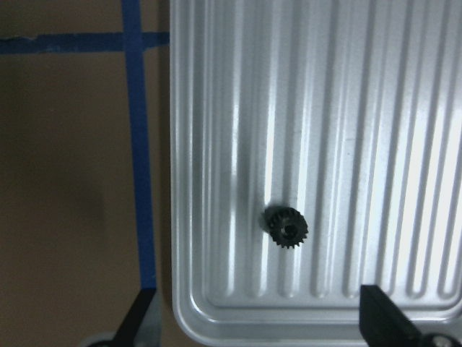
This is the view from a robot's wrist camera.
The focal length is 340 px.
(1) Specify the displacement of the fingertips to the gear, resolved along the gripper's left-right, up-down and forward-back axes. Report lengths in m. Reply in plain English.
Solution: In the tool frame, the gear is offset from the fingertips by 0.020 meters to the right, 0.023 meters up and 0.037 meters forward.
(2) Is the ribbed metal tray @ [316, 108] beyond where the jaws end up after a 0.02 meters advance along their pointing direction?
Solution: Yep
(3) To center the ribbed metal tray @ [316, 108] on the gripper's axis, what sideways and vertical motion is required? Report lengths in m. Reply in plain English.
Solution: The sideways and vertical offset from the gripper's axis to the ribbed metal tray @ [316, 108] is 0.035 meters to the right and 0.091 meters up.
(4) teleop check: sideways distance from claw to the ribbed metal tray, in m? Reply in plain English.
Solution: The lateral offset of the ribbed metal tray from the gripper fingertips is 0.035 meters to the right.
